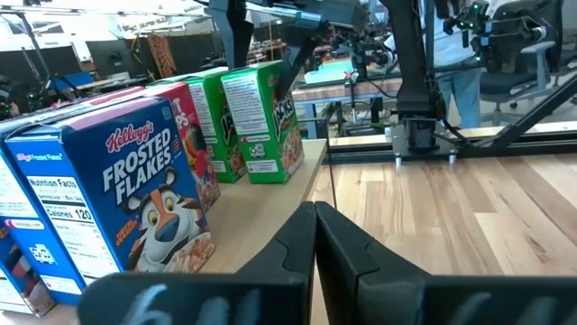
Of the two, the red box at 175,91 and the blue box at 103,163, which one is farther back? The red box.
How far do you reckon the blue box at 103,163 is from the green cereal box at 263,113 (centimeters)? 16.3 cm.
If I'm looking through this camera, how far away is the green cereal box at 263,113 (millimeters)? 285 mm.
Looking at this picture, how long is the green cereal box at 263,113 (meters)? 0.122 m.
